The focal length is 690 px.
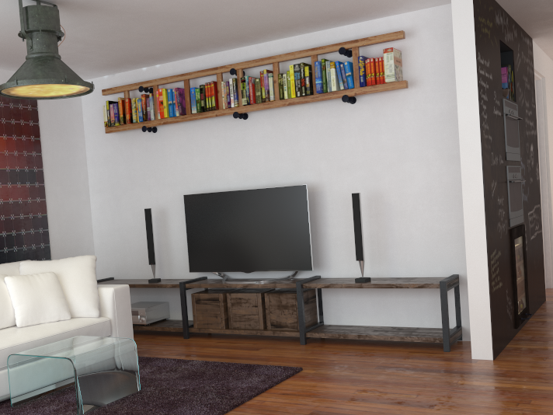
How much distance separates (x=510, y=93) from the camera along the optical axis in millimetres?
5727

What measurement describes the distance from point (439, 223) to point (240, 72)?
6.84 feet

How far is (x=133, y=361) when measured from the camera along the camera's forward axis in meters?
4.29

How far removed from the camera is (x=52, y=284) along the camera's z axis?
4922 mm

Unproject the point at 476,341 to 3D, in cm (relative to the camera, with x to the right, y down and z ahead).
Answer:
(134, 90, 466)

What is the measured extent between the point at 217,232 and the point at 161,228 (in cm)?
79

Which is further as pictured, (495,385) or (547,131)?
(547,131)

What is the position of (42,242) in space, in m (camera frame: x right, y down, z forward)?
(-2.19, 0.32, 6.35)

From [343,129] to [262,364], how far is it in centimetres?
202

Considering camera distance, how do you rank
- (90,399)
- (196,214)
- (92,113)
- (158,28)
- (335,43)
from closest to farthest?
(90,399) → (158,28) → (335,43) → (196,214) → (92,113)

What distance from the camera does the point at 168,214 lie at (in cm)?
650

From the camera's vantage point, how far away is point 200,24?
5.16m

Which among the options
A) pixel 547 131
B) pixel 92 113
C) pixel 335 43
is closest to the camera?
pixel 335 43

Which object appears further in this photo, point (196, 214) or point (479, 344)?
point (196, 214)

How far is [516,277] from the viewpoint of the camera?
535cm

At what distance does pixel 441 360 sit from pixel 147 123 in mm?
3393

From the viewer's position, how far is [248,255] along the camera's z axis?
19.3 feet

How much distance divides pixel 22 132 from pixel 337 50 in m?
2.95

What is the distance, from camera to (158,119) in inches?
249

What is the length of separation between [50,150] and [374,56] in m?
3.18

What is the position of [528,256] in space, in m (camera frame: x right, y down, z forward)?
(2.15, 0.43, 5.99)

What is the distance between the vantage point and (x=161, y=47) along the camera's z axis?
5.77 metres

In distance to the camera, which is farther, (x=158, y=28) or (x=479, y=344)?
(x=158, y=28)
